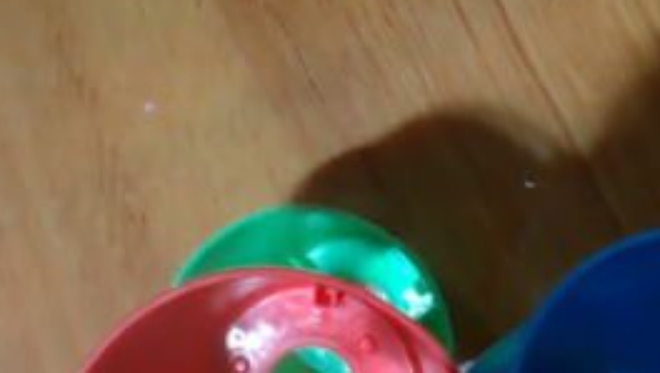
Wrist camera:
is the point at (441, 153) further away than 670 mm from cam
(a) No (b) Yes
(a) No

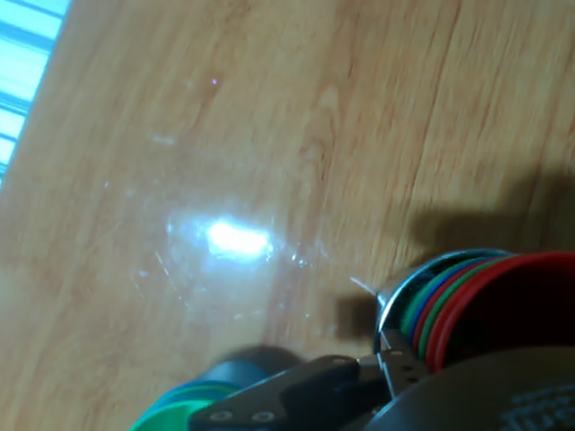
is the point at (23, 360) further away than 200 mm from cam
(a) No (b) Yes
(b) Yes

